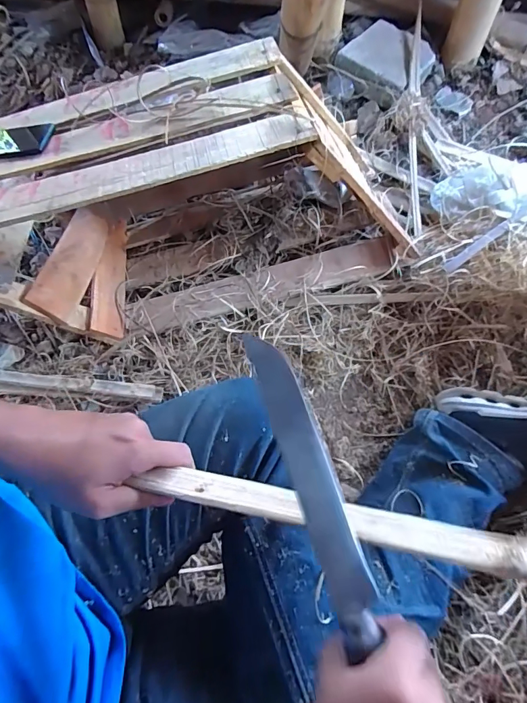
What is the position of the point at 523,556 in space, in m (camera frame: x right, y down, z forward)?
(0.153, 0.118, 0.268)

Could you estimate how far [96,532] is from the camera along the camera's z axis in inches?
16.65

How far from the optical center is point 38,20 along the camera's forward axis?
3.806ft

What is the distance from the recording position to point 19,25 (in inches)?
46.83

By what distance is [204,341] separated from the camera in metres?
0.764

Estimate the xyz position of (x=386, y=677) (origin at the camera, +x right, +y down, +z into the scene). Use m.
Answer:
(0.066, 0.175, 0.250)

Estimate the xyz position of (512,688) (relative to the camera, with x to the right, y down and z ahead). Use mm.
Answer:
(276, 373, 524)

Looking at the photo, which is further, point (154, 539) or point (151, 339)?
point (151, 339)

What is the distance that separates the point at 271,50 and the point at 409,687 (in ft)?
2.571

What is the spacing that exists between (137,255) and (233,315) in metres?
0.271

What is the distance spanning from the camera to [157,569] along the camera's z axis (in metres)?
0.447

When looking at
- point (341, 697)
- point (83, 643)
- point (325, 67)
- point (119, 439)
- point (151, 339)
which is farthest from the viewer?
point (325, 67)

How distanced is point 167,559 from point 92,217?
0.637m

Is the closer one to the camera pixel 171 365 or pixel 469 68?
pixel 171 365

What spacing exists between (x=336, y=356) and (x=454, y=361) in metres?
0.208

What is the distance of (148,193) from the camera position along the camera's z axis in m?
0.856

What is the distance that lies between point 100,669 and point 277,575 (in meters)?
0.181

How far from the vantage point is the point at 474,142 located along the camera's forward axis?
1008 mm

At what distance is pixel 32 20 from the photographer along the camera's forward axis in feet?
3.844

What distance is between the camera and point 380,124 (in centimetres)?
94.0

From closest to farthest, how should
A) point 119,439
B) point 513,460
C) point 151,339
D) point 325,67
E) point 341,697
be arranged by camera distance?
point 341,697, point 119,439, point 513,460, point 151,339, point 325,67

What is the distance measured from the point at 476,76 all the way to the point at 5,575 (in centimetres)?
143.6

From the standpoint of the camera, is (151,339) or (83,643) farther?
(151,339)
